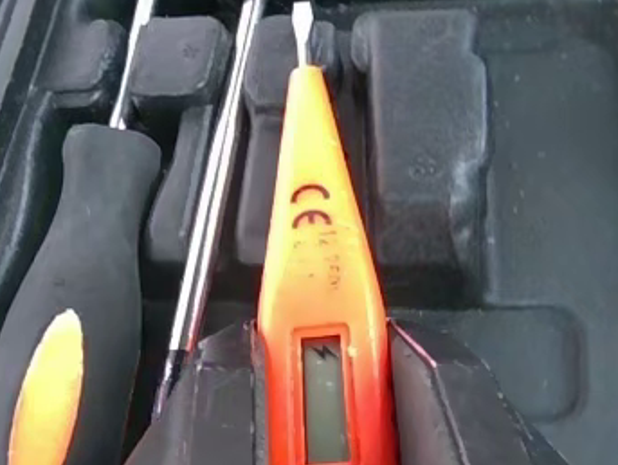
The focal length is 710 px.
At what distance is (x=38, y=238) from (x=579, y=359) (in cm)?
9.1

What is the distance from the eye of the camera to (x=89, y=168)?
0.401 feet

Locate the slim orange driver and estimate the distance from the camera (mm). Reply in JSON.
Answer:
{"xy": [310, 181], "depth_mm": 101}

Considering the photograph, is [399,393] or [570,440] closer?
[399,393]

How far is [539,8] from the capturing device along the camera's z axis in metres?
0.146

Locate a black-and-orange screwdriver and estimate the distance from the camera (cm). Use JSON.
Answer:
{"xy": [58, 397], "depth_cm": 10.0}

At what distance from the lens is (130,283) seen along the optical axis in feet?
0.369

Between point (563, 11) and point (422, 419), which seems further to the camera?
point (563, 11)

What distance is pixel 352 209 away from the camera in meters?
0.100

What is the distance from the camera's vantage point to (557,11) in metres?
0.145

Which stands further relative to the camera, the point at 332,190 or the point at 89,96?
the point at 89,96

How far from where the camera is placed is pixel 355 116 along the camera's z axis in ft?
0.419

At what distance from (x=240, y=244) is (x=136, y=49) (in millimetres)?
46

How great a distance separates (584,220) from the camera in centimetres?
12.5

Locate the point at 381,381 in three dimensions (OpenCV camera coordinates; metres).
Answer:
(0.009, 0.018, 0.086)

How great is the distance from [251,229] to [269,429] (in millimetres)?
43

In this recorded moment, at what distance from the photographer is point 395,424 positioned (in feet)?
0.276

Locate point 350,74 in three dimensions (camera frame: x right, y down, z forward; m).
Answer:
(0.007, -0.028, 0.131)

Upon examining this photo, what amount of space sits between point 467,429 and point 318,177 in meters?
0.045
